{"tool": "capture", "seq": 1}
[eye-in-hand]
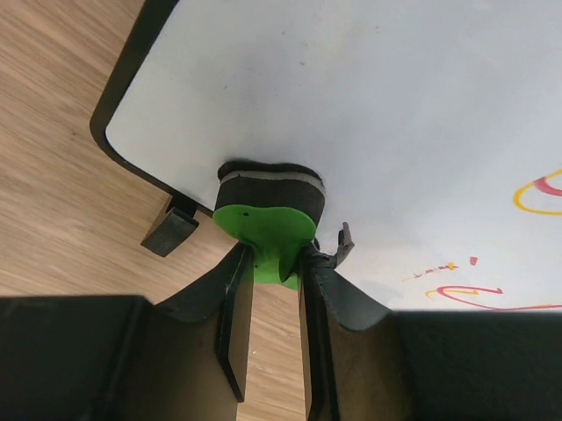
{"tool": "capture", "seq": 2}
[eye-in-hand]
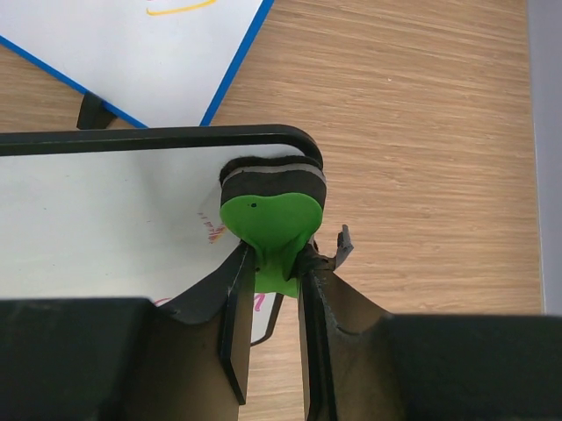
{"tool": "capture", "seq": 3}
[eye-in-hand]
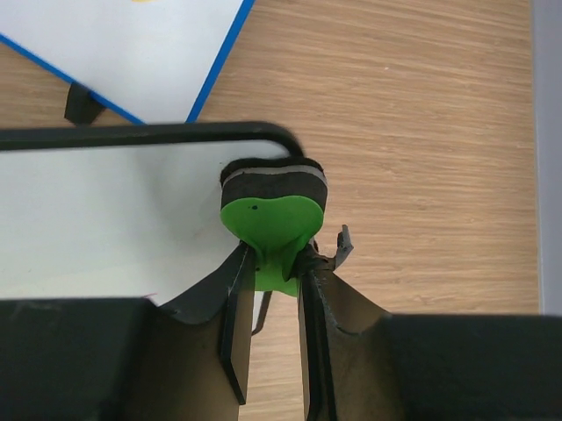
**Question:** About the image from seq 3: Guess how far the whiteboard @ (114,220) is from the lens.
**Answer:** 13.0cm

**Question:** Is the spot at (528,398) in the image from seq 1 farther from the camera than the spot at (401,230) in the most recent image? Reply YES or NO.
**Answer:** NO

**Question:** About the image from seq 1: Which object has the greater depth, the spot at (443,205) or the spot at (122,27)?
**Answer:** the spot at (122,27)

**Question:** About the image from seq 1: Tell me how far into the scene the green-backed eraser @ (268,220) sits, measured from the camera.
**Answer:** 11.6cm

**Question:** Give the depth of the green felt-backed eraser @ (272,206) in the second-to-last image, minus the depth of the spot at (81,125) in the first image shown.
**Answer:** -3.2cm

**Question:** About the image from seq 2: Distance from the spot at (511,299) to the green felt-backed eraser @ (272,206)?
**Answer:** 35.9cm

